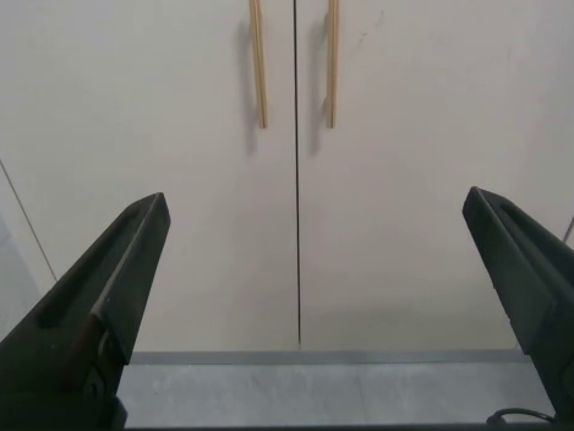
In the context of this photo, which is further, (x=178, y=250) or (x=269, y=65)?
(x=178, y=250)

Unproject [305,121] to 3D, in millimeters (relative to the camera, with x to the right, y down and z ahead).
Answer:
(25, -122, 520)

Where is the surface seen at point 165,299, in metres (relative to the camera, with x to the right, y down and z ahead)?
(-0.213, 0.149, 0.704)

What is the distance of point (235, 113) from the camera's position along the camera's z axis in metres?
0.51

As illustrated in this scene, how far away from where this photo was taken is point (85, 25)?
45.8cm

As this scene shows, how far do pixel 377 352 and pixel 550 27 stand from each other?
618mm

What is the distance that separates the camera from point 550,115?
1.662 ft

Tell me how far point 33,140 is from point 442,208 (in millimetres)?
585

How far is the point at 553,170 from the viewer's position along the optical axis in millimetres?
551

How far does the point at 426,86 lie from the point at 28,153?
0.54m

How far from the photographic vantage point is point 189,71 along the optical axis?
1.592 feet

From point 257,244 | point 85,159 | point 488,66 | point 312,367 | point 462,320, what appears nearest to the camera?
point 488,66

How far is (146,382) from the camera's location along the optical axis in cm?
82.0

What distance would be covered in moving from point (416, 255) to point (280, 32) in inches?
15.52

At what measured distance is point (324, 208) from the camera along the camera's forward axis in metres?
0.59

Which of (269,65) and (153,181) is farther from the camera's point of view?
(153,181)

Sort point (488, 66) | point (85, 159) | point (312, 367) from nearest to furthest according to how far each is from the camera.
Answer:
point (488, 66) < point (85, 159) < point (312, 367)

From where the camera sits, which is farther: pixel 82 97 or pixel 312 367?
pixel 312 367

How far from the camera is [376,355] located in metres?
0.82

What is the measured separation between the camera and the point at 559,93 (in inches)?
19.36

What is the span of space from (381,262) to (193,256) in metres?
0.31

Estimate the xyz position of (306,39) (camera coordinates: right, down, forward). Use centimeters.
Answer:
(2.4, -20.4, 46.4)

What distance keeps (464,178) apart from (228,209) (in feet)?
1.13
